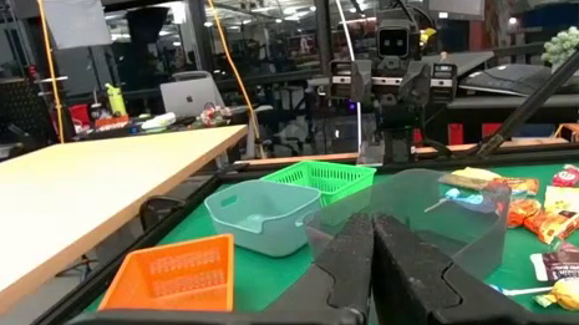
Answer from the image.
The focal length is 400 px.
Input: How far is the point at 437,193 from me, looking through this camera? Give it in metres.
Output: About 0.483 m from the camera.
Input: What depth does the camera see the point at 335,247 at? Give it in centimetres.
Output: I'd say 8.2 cm.
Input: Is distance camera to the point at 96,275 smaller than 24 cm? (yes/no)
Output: no
